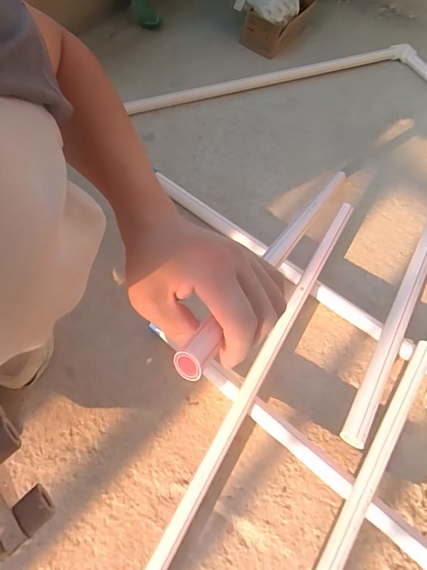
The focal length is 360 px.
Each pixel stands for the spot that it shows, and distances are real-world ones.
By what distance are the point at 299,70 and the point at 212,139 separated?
300 millimetres

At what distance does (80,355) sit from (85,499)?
16.3cm

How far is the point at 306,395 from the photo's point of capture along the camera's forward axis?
575mm

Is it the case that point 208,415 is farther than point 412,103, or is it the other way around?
point 412,103

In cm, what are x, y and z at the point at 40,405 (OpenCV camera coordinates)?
(-23.5, 14.9, 49.7)

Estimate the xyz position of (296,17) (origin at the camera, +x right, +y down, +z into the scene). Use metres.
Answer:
(0.195, -0.642, 0.769)

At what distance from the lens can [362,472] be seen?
1.631 feet

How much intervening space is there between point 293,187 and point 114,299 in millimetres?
397

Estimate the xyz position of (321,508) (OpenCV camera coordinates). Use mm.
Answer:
(119, 252, 530)

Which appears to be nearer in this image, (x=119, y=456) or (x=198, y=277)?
(x=198, y=277)

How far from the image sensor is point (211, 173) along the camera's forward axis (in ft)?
2.212

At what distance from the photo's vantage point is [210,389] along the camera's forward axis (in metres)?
0.547

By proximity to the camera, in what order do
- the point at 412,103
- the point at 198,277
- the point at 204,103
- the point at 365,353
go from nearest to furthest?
the point at 198,277
the point at 365,353
the point at 204,103
the point at 412,103

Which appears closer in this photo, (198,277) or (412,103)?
(198,277)

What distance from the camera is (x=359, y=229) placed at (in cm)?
68.8

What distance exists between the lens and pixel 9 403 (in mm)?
489

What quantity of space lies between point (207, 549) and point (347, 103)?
0.842m

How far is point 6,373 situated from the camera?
462 mm

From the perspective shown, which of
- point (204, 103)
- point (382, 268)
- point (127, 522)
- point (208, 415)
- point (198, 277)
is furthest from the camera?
point (204, 103)

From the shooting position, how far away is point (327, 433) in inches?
22.05

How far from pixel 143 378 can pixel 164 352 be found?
0.044 meters

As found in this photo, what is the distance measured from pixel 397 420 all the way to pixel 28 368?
46.2 centimetres

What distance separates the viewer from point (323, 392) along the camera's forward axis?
580 millimetres
